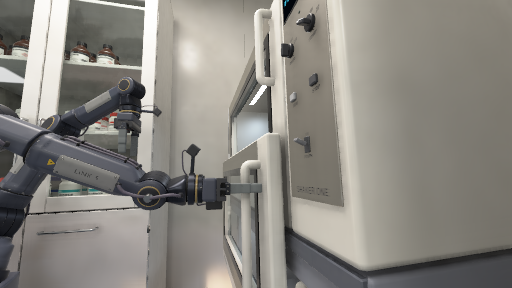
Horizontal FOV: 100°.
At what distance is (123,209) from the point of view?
3.094ft

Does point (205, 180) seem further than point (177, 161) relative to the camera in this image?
No

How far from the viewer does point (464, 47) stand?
356mm

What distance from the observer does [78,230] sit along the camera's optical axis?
85.8cm

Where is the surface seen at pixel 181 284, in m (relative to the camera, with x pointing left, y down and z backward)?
(0.499, 0.940, -1.454)

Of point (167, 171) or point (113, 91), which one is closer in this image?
point (113, 91)

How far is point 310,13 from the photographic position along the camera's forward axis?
1.167 ft

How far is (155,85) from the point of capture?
1.068 meters

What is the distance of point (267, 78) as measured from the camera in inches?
21.82

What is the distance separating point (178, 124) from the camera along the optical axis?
5.259 ft

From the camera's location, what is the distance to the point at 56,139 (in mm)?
400

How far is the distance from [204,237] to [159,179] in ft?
4.100

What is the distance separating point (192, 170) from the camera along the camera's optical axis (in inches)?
18.85

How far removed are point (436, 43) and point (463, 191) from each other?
0.228m

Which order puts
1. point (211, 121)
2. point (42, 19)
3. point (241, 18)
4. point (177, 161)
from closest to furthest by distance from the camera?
point (42, 19), point (177, 161), point (211, 121), point (241, 18)

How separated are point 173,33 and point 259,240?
1732 mm

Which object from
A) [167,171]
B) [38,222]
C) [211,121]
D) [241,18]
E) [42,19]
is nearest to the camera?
[38,222]

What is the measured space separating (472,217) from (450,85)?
7.71 inches

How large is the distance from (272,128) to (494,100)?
41.0 cm

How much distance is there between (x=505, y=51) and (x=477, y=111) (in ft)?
0.487

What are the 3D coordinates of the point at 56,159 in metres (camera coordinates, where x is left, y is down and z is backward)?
(0.354, 0.027, -0.385)

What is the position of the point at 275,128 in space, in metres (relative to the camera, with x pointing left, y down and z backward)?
(-0.049, -0.039, -0.551)

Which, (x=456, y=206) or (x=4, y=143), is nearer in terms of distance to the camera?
(x=456, y=206)
